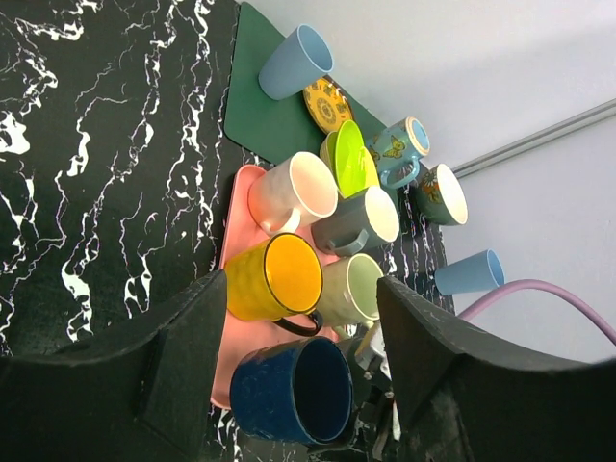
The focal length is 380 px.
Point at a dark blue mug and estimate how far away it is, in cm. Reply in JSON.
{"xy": [292, 389], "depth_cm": 29.7}
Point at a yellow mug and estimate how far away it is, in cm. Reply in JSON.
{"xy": [279, 260], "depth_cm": 42.3}
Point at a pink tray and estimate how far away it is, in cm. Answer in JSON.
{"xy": [244, 337], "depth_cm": 43.1}
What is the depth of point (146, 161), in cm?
41.0
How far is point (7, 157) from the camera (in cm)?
31.4
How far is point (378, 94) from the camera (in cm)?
83.0
